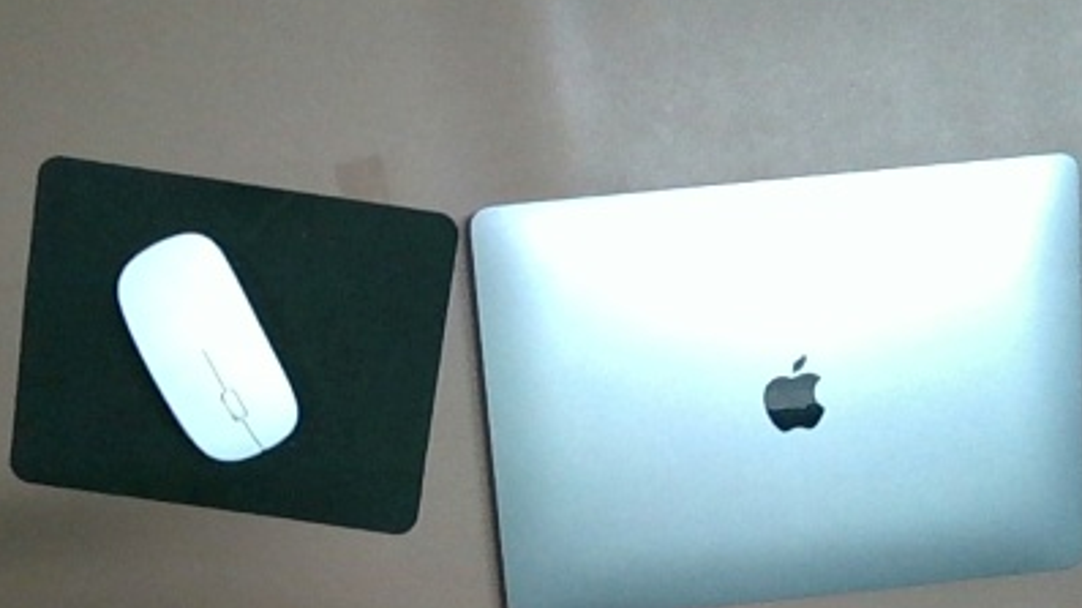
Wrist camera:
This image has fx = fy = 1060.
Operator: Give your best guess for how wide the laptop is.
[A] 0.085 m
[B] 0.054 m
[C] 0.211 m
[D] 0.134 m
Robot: [C]
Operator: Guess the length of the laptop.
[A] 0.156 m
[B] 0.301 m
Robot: [B]
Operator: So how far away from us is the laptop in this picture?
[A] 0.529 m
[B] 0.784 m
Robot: [A]
